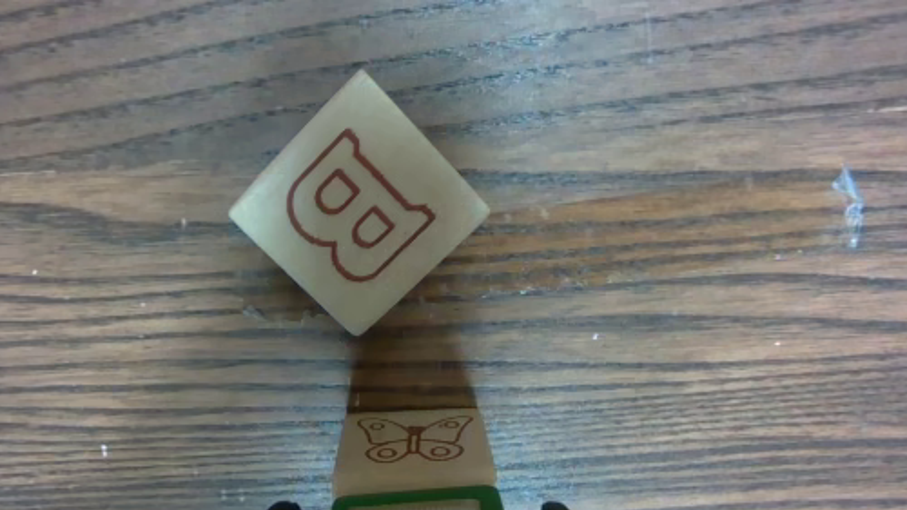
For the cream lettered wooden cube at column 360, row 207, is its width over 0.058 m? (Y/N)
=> N
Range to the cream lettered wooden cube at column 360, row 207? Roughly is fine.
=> Approx. 0.09 m
